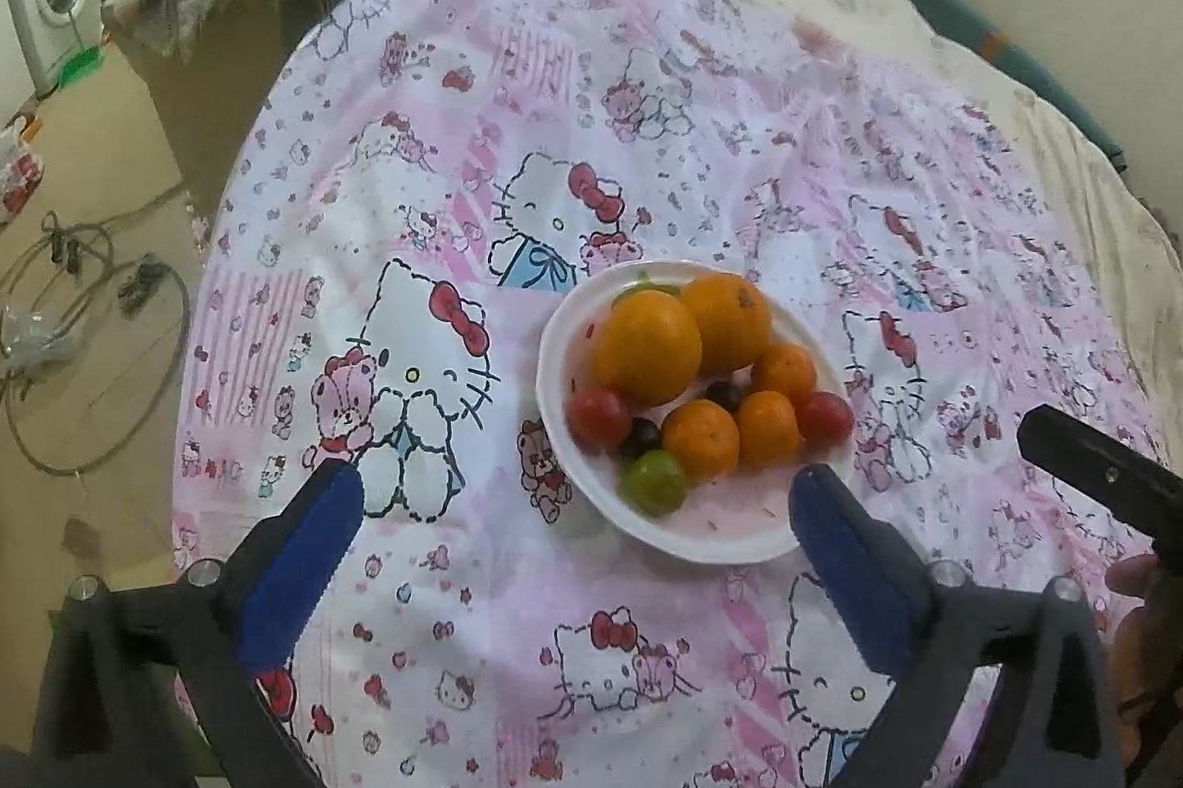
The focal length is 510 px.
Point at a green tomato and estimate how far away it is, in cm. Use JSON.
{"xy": [655, 484], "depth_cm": 23.1}
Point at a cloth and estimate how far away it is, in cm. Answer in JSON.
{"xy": [478, 662], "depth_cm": 17.6}
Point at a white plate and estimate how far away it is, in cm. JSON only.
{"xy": [733, 518], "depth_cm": 24.7}
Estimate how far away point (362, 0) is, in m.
0.335
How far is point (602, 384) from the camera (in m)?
0.265
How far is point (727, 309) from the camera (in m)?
0.279
